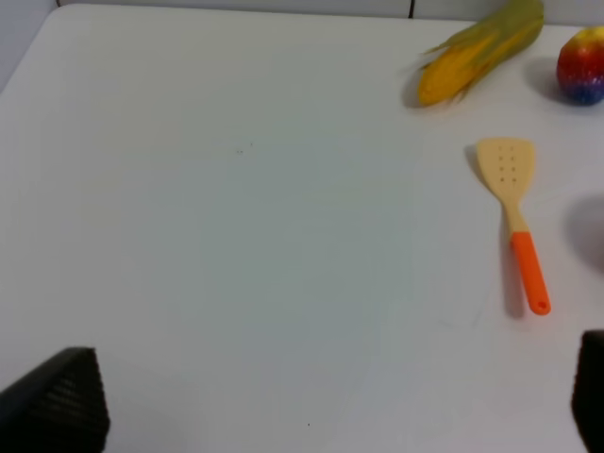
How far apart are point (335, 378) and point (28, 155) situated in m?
0.323

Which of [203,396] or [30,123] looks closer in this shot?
[203,396]

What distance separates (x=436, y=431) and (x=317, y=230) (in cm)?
16.8

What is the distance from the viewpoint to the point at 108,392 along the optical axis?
14.15 inches

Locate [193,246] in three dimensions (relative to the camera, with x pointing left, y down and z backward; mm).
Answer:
(81, 18, -432)

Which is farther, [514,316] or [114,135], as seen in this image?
[114,135]

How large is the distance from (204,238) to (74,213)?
0.349 ft

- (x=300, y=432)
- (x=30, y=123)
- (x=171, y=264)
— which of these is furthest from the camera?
(x=30, y=123)

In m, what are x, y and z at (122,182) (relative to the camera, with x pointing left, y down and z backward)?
(0.147, -0.033, -0.473)

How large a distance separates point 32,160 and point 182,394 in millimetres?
255

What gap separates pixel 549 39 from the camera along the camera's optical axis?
1.996ft

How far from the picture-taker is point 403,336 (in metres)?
0.386

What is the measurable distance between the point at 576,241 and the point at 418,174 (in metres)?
0.130

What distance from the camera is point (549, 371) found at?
1.219 ft

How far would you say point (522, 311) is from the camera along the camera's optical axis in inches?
15.71

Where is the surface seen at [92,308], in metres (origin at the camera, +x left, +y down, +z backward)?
(0.143, 0.059, -0.398)

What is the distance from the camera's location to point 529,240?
16.55 inches

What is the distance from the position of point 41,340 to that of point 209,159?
195mm

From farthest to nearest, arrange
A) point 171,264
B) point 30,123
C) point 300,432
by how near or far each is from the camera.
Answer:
point 30,123 → point 171,264 → point 300,432

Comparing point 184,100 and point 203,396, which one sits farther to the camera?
point 184,100

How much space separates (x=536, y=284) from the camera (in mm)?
391

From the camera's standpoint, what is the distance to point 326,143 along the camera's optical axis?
0.504 m

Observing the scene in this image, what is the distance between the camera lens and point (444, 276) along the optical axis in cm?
41.7
